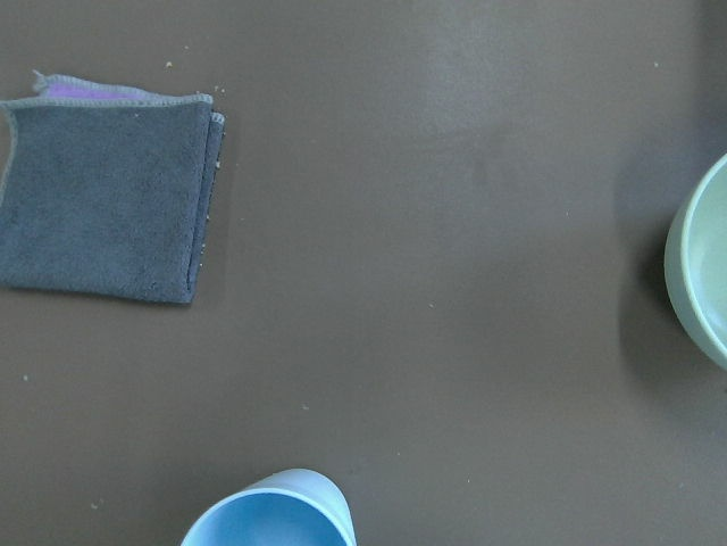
1. Please estimate how far the point at (545, 454) lies from the pale green bowl at (701, 274). (Unit: inches) Answer in a sentence.
The real-world distance between the point at (545, 454) and the pale green bowl at (701, 274) is approximately 5.2 inches.
2. Please estimate how far the folded grey cloth at (108, 198) lies from the point at (453, 218). (Unit: inches) Answer in a sentence.
The real-world distance between the folded grey cloth at (108, 198) and the point at (453, 218) is approximately 8.0 inches.
3. Please estimate how far the point at (506, 322) lies from the point at (353, 134). (Unit: inches) Answer in a sentence.
The real-world distance between the point at (506, 322) and the point at (353, 134) is approximately 5.7 inches.
4. Please estimate how far the point at (125, 215) lies from the point at (197, 516). (Unit: inches) Answer in a sentence.
The real-world distance between the point at (125, 215) and the point at (197, 516) is approximately 6.9 inches.
5. Could you check if the pale green bowl at (701, 274) is closer to the camera than 30 inches? Write 1 for yes and 0 for no.
1
6. Checking: how far is the folded grey cloth at (108, 198) from my camera right now in inches? Answer in a sentence.
The folded grey cloth at (108, 198) is at a depth of 12.2 inches.
